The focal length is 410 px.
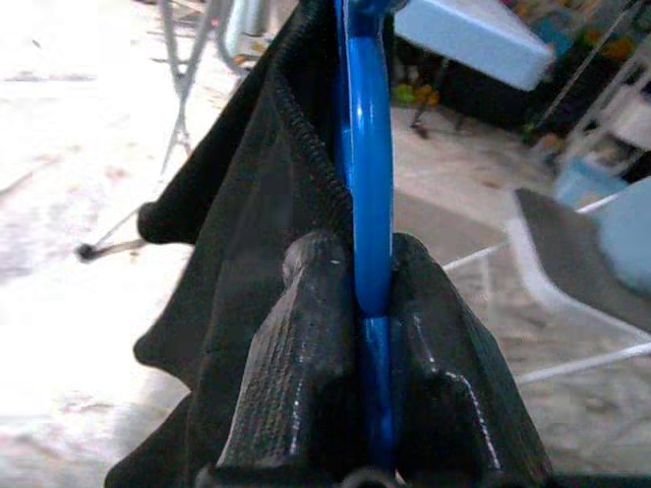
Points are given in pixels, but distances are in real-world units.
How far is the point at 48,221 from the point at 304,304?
108.5 centimetres

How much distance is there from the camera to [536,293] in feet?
2.370

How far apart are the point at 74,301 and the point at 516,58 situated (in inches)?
34.43

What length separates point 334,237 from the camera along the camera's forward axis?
81 mm

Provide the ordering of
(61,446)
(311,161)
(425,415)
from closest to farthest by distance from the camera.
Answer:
(425,415) → (311,161) → (61,446)

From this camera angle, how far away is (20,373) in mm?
718

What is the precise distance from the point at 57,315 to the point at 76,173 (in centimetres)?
43.4

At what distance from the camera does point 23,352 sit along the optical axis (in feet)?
2.441

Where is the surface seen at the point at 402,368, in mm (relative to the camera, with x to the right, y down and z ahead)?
(11, 19, 60)

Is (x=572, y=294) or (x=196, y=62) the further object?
(x=196, y=62)

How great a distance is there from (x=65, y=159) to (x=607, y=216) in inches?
52.17

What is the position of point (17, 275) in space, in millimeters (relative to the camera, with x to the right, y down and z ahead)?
(-621, 73, 839)

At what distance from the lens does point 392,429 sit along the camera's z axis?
6.4 cm

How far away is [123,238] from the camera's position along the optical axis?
0.979m

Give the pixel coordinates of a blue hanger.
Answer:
(363, 193)

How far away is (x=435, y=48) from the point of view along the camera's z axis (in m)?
0.459

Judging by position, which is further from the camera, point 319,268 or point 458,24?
point 458,24

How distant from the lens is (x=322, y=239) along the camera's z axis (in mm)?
80
